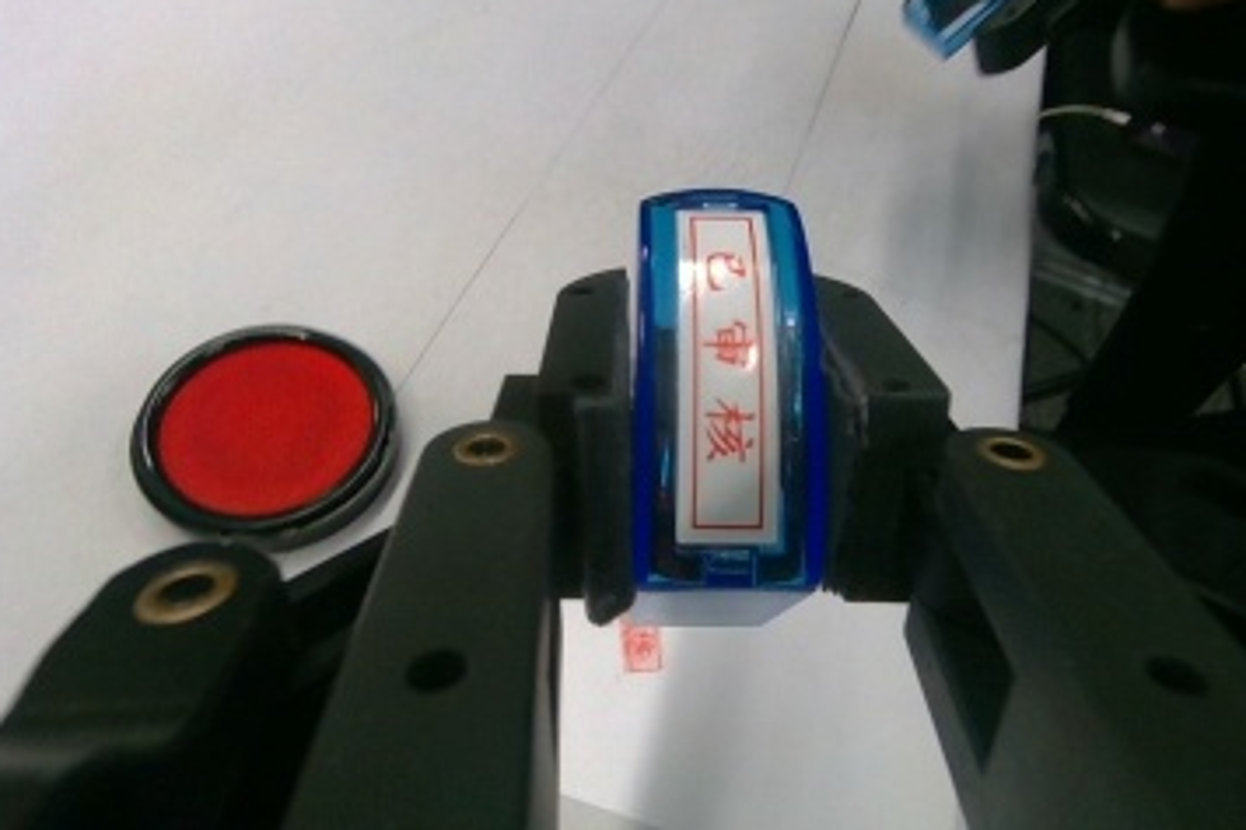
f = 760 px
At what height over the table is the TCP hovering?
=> around 122 mm
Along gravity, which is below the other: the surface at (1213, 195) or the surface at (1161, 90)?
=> the surface at (1213, 195)
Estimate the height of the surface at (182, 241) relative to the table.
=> around 0 mm
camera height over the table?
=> around 208 mm
